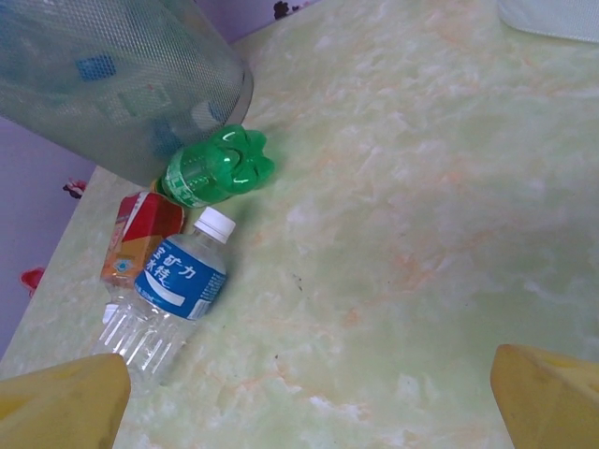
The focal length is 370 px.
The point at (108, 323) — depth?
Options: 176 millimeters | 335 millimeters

335 millimeters

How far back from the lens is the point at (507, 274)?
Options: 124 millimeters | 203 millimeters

203 millimeters

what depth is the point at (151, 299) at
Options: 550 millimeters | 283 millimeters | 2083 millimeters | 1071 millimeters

283 millimeters

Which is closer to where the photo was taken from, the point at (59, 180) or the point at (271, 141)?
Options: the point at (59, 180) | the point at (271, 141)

the point at (271, 141)

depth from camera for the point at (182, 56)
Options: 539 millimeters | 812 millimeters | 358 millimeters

358 millimeters

